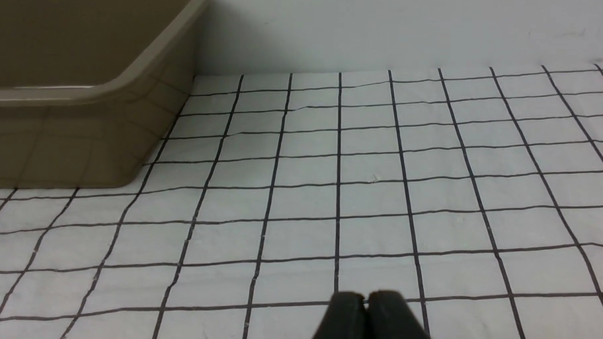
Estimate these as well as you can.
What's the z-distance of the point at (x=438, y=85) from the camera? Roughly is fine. approximately 59 cm
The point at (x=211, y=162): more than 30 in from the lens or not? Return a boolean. false
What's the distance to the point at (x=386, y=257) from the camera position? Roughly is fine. approximately 39 cm
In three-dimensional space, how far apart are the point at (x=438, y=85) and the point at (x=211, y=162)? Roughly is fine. approximately 24 cm
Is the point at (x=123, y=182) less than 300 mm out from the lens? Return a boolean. false
